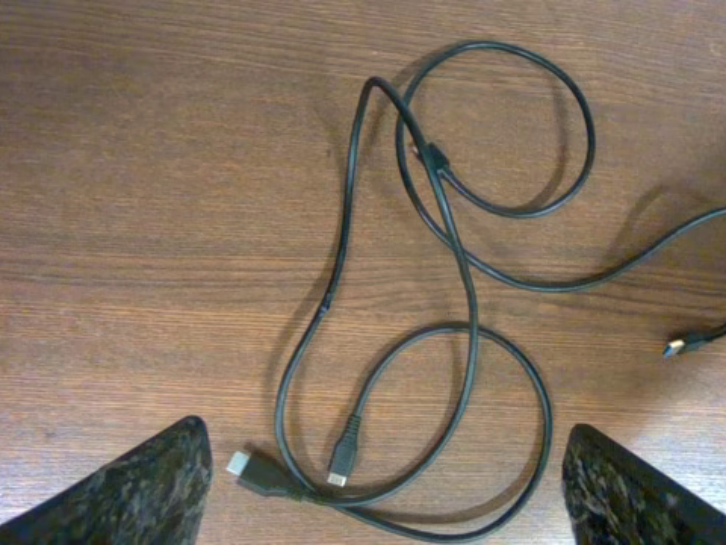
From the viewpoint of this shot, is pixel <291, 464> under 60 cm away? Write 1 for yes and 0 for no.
1
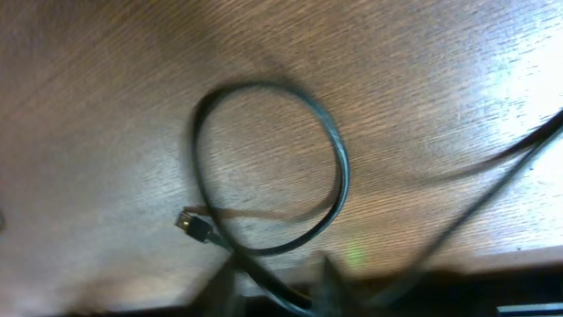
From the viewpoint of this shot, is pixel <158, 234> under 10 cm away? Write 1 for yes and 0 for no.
0
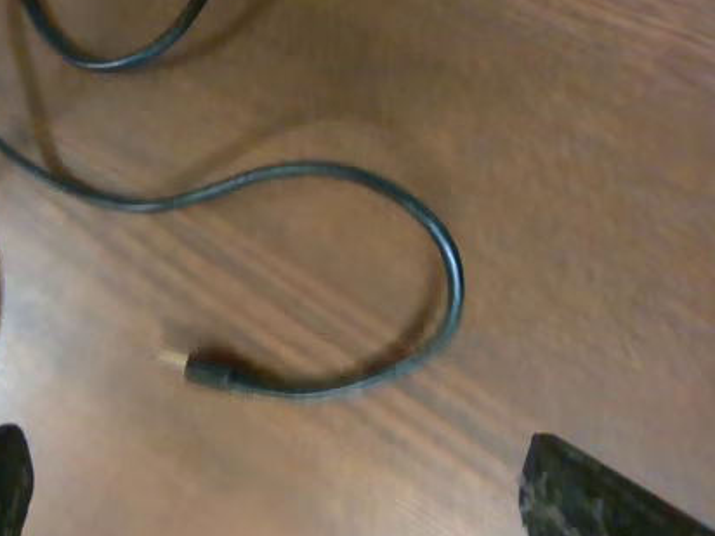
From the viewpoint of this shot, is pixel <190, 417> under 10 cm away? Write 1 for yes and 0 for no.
0
